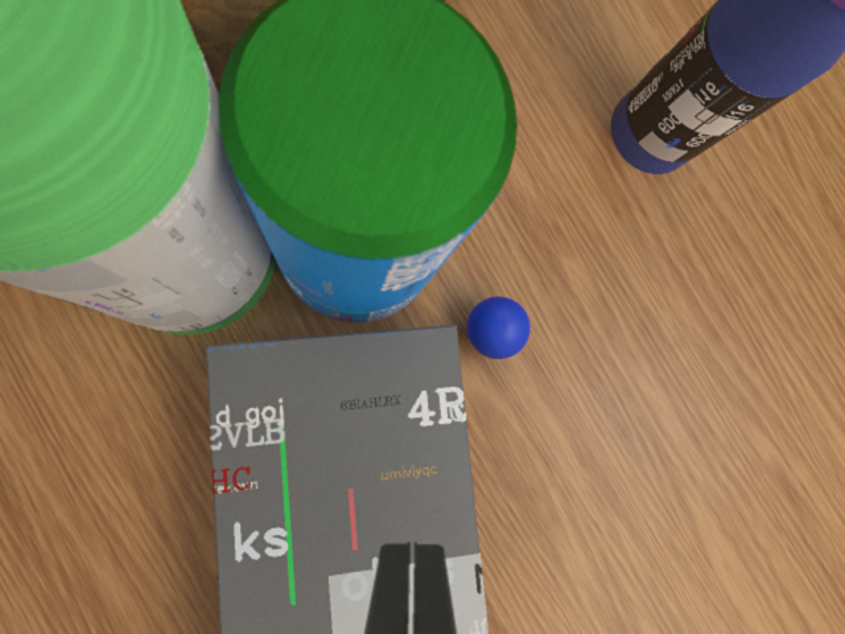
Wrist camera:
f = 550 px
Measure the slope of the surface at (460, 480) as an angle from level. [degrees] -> 0°
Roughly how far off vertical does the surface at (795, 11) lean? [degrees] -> 20°
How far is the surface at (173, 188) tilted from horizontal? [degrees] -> 90°
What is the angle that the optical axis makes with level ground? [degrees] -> 79°
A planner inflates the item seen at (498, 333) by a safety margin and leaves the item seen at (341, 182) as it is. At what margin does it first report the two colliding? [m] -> 0.022 meters
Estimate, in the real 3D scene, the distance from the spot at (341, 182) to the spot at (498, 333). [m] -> 0.117 meters
